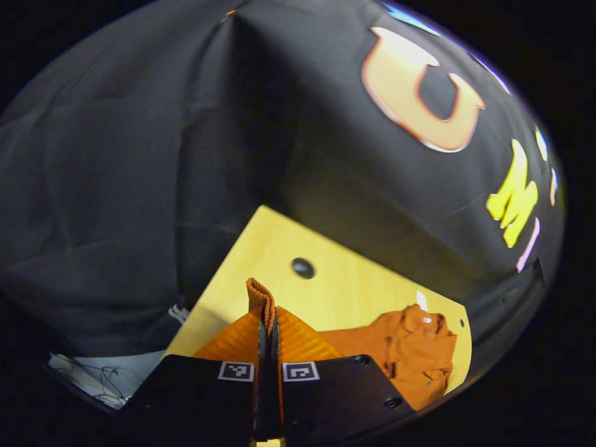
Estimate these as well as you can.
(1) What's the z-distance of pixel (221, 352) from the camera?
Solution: approximately 0.074 metres
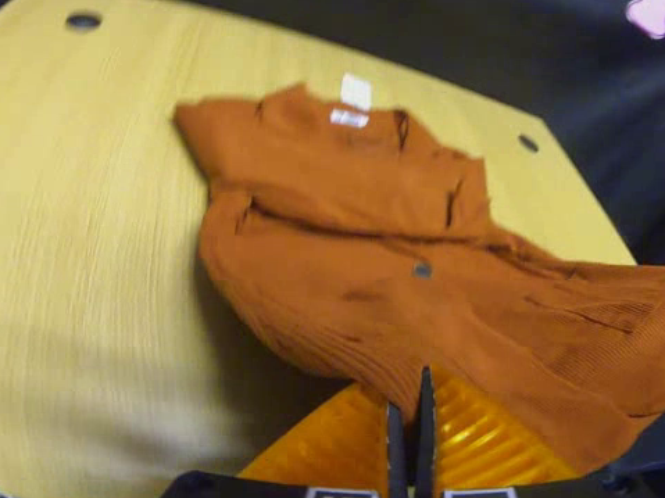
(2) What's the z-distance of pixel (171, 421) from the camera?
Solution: approximately 0.290 metres
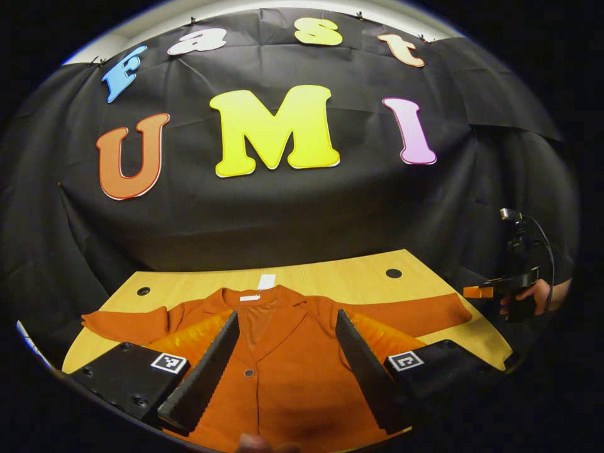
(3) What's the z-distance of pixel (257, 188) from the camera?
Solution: approximately 0.536 metres
